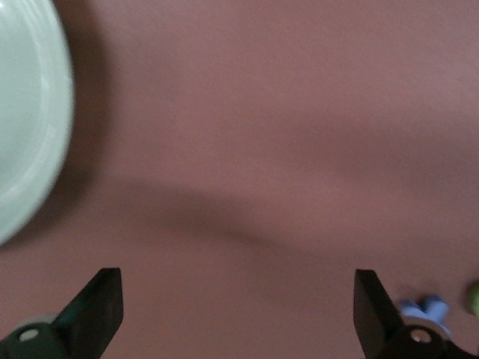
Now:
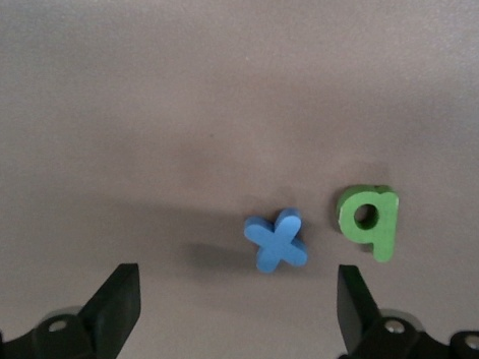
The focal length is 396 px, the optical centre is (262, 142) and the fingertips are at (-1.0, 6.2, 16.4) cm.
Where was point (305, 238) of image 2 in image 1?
[445, 317]
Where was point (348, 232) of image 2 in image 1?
out of view
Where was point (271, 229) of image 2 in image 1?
[422, 310]
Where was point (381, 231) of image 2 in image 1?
out of view
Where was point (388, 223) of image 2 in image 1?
out of view
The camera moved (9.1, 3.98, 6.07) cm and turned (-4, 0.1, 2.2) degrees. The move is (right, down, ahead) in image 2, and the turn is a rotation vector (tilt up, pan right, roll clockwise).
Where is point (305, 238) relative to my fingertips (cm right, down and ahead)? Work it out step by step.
Match in image 1: (445, 317)
Lens distortion: small
With the camera's turn undone = (445, 317) rotated by (4, -0.1, -2.2) degrees = (445, 278)
Parallax in x = 445 - 305 = 140 px
Pixels from centre = 445 - 262 = 183 px
Depth = (focal length * move right - pixels from centre * move ahead) / parallax = (396 * 9.1 - 183 * 6.07) / 140 = (3603.6 - 1110.81) / 140 = 2492.79 / 140 = 17.8 cm
Right of the camera = (x - centre x) * depth / focal length = (305 - 262) * 17.8 / 396 = 1.9 cm
Down from the camera = (y - centre y) * depth / focal length = (238 - 142) * 17.8 / 396 = 4.3 cm
From the fingertips = (right, down, depth) - fingertips = (1.9, 4.3, 17.8) - (-1.0, 6.2, 16.4) = (2.9, -1.9, 1.4) cm
Between the fingers? no
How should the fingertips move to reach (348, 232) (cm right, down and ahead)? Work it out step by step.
Match in image 1: out of view, so can't triangulate
Depth by eye: about 16.4 cm
Right of the camera = (x - centre x) * depth / focal length = (348 - 262) * 16.4 / 396 = 3.6 cm
Down from the camera = (y - centre y) * depth / focal length = (232 - 142) * 16.4 / 396 = 3.7 cm
From the fingertips = (right, down, depth) - fingertips = (3.6, 3.7, 16.4) - (-1.0, 6.2, 16.4) = (4.6, -2.5, 0.0) cm
Between the fingers? no
